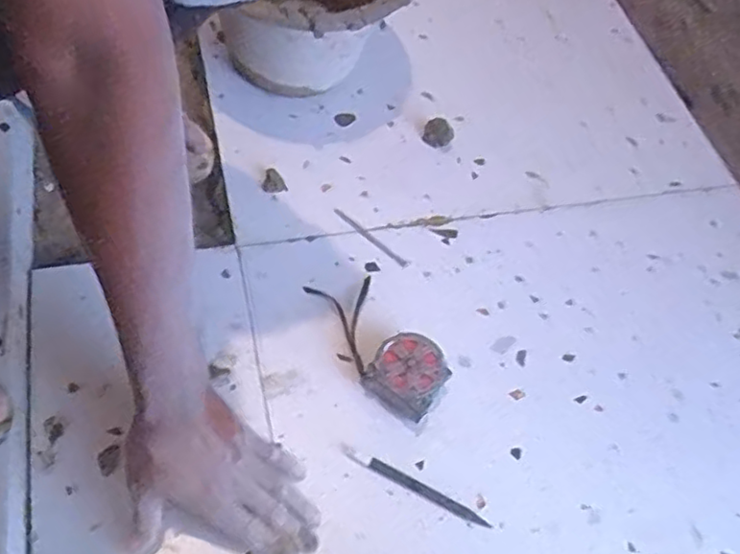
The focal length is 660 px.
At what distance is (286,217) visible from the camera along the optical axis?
0.701 m

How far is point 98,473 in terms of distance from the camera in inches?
21.18

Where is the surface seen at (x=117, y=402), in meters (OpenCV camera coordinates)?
(-0.225, 0.112, 0.571)

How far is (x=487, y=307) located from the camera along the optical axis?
68.3 centimetres

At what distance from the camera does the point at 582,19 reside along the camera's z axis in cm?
91.0

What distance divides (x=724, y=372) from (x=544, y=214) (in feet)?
0.759

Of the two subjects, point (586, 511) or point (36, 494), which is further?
point (586, 511)

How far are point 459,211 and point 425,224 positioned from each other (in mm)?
41

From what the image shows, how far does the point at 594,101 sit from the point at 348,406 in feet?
1.776

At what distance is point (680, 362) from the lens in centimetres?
66.7

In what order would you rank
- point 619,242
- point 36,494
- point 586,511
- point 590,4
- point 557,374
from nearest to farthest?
point 36,494 < point 586,511 < point 557,374 < point 619,242 < point 590,4

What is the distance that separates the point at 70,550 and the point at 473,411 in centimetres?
36.3

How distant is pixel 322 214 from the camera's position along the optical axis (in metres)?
0.714

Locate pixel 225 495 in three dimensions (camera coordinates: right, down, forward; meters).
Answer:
(-0.109, 0.163, 0.487)

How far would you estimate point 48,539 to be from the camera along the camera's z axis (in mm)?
509

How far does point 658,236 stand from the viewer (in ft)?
2.442

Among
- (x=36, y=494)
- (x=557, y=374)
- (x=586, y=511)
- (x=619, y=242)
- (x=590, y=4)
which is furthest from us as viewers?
(x=590, y=4)

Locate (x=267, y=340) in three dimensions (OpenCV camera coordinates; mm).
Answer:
(-99, 61, 625)

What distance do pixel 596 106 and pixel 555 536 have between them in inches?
21.25

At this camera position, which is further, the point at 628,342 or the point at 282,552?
the point at 628,342

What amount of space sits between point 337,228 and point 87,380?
29.4 cm

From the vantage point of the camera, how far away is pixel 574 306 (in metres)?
0.691

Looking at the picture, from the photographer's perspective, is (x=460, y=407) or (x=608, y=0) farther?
(x=608, y=0)
